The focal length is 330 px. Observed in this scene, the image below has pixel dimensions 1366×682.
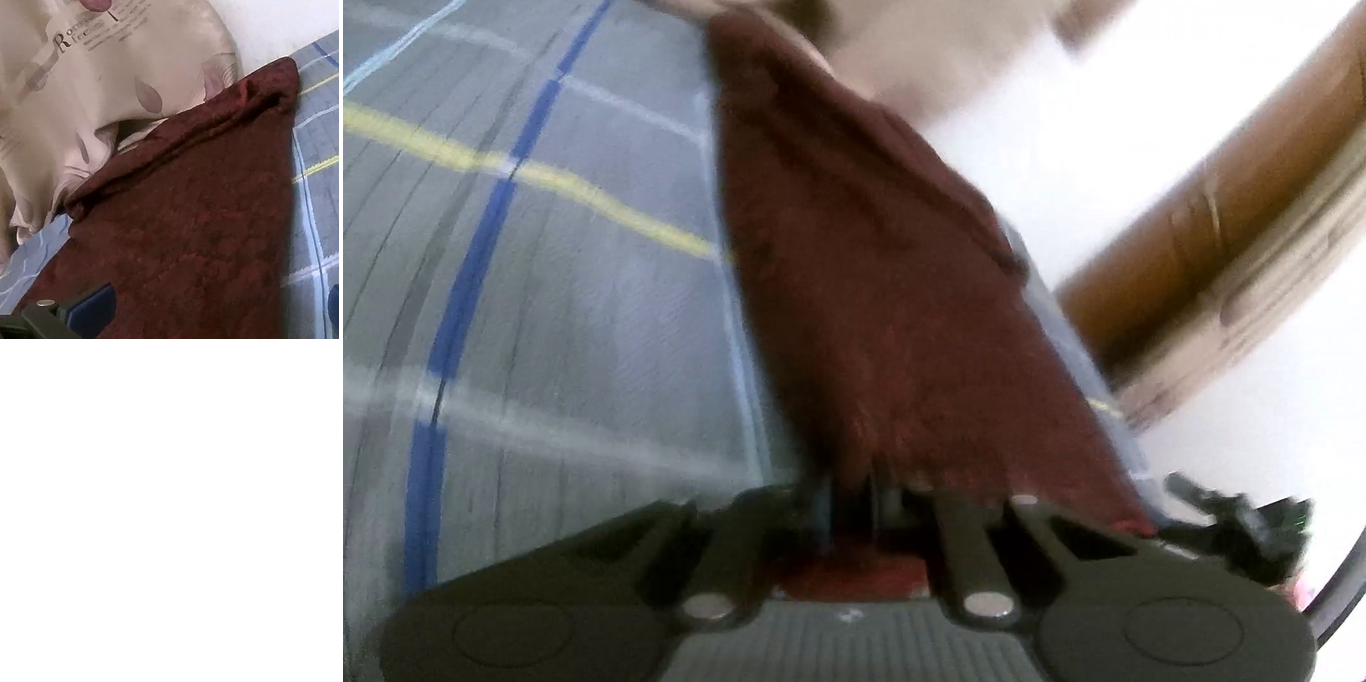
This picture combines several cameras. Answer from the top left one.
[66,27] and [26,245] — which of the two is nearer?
[66,27]

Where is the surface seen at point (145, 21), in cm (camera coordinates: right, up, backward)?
(-5.7, 30.6, -65.8)

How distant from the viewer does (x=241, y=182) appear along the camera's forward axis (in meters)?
0.29

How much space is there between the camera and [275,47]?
2.041 feet

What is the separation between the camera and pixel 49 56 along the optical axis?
73.8cm

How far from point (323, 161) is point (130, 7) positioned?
21.56 inches

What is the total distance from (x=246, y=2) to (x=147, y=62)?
0.24 meters

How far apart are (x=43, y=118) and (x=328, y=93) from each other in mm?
696

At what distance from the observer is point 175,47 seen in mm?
670

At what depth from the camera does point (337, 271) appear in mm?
165

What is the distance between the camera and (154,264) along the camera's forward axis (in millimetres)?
261

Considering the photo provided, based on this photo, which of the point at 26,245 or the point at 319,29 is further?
the point at 26,245

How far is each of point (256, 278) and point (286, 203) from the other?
0.08 metres

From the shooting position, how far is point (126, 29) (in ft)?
2.21

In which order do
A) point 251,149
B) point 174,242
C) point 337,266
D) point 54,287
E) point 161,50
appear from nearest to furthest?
point 337,266 < point 174,242 < point 251,149 < point 54,287 < point 161,50

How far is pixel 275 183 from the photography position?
0.27 meters

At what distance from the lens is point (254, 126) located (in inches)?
15.56

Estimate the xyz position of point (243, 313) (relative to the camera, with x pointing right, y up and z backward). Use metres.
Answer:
(0.037, -0.075, -0.162)

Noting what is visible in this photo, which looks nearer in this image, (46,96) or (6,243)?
(46,96)

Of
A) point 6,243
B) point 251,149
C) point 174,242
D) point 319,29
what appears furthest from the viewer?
point 6,243

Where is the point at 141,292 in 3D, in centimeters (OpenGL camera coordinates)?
(-2.2, -9.0, -24.1)

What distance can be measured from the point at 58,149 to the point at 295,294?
0.80 meters

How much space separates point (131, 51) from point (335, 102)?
1.522ft
